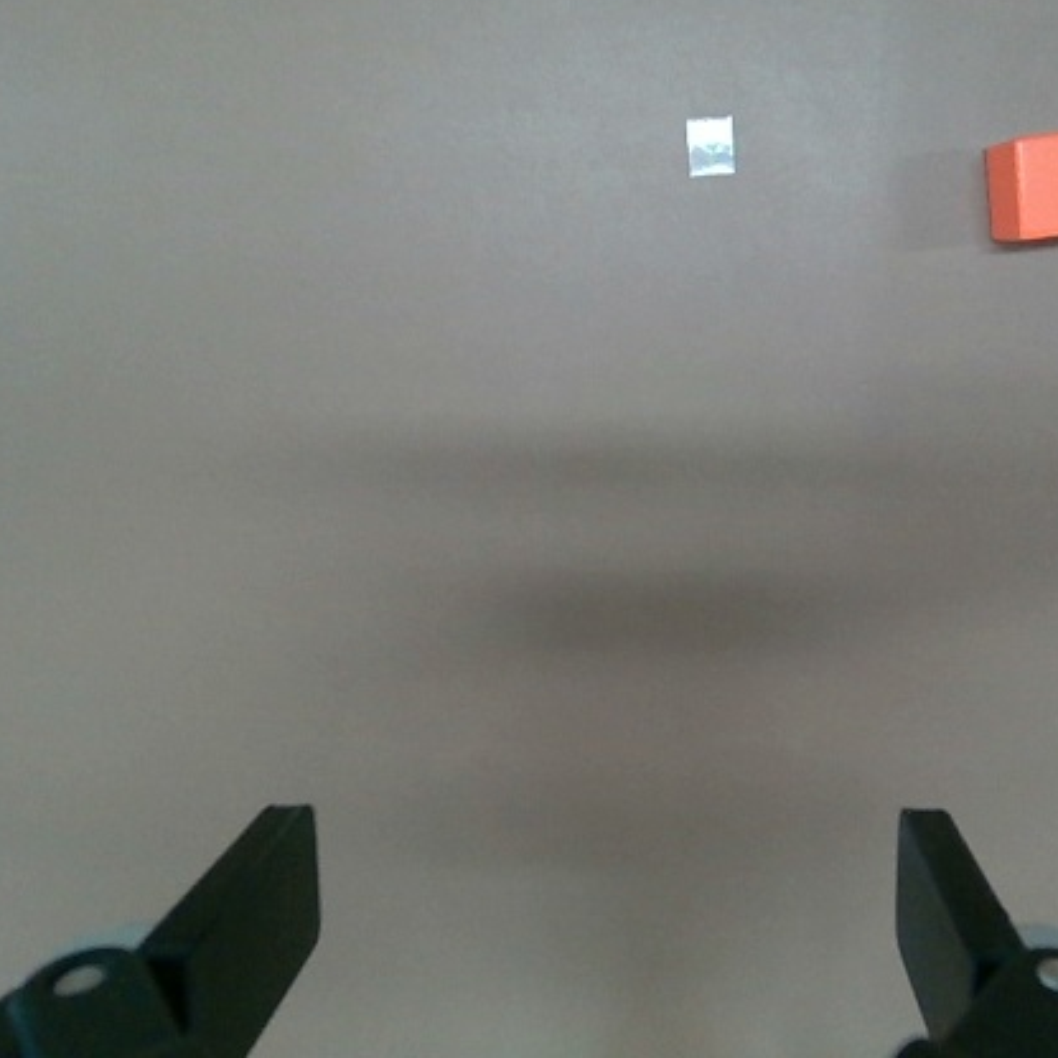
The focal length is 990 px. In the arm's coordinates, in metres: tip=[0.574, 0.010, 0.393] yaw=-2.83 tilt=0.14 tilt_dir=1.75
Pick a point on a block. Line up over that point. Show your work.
Block: pixel (1051, 181)
Going straight down, the gripper lands at: (665, 411)
Offset right in the image ≈ 0.193 m
Offset up in the image ≈ 0.119 m
Image right, in the arm's axes = (cos(yaw), sin(yaw)) = (cos(-2.83), sin(-2.83)) = (-0.952, -0.307)
Image up, in the arm's axes = (-sin(yaw), cos(yaw)) = (0.307, -0.952)
Move = offset right * image right + offset up * image up = 0.193 * (-0.952, -0.307) + 0.119 * (0.307, -0.952) = (-0.147, -0.173) m
New position = tip + move = (0.574, 0.010) + (-0.147, -0.173) = (0.427, -0.163) m
Distance to move = sqrt((-0.147)^2 + (-0.173)^2) = 0.227 m
Lined up already (within 0.02 m)? 0.227 >= 0.02, so no
